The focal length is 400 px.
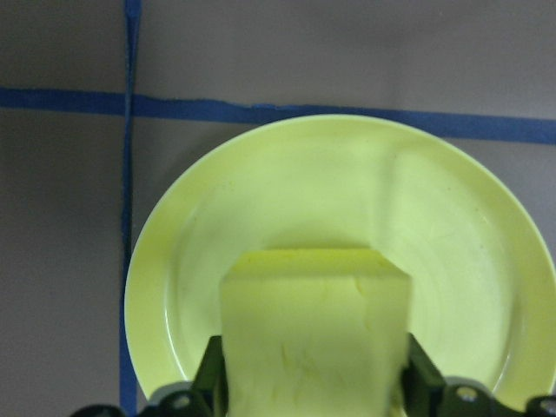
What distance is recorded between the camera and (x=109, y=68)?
194mm

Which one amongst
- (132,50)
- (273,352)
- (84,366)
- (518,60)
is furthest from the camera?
(84,366)

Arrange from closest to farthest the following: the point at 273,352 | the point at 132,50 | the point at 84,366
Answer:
1. the point at 273,352
2. the point at 132,50
3. the point at 84,366

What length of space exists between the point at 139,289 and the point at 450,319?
5.92 inches

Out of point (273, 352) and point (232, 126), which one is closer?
point (273, 352)

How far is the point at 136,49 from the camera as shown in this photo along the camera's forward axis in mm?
191

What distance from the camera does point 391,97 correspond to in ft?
0.589

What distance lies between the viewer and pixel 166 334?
20.5 centimetres

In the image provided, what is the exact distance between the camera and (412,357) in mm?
136

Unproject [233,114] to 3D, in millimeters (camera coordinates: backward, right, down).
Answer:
(-190, -23, -44)

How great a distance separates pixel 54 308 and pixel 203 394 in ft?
0.474

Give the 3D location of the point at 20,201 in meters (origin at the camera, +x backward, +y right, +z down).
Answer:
(-0.212, -0.138, -0.004)

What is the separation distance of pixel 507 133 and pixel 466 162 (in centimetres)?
2.5

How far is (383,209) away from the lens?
0.184 m

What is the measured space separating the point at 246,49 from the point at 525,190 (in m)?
0.141

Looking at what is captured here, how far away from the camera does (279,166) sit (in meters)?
0.184

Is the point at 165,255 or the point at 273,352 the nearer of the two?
the point at 273,352

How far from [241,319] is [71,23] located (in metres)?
0.164

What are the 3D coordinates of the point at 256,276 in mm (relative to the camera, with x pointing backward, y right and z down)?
(-135, -8, 23)

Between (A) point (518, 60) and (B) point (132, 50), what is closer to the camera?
(A) point (518, 60)

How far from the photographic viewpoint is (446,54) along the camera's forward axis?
174 millimetres

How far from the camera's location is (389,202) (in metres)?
0.183

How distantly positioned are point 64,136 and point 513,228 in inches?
8.57
